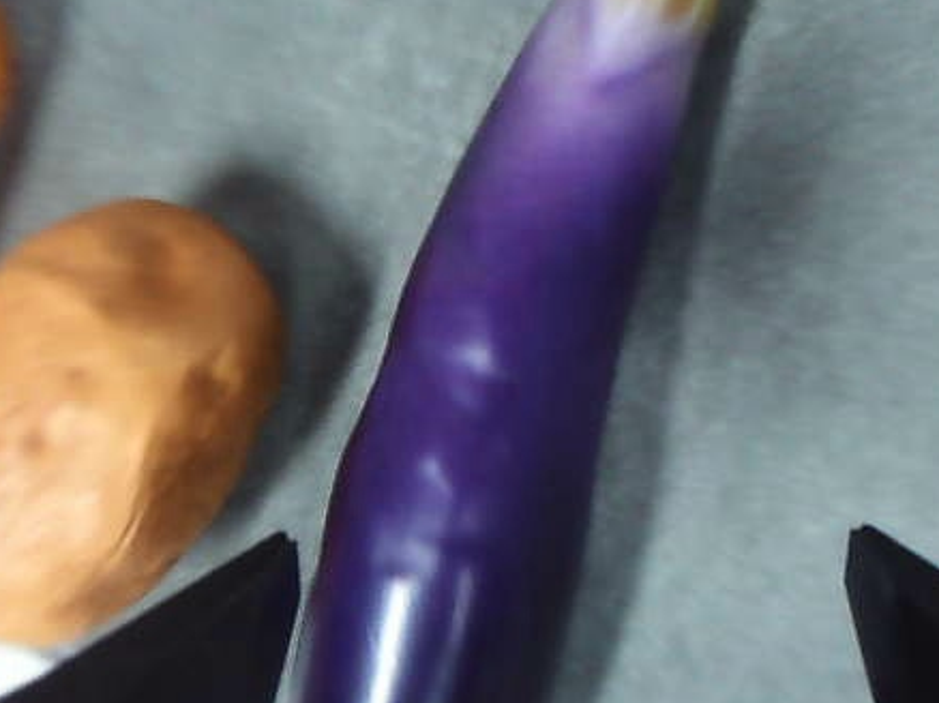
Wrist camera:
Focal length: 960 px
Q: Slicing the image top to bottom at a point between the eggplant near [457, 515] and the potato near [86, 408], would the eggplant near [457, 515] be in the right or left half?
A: right
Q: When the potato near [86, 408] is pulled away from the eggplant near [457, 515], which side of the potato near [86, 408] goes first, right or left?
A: left
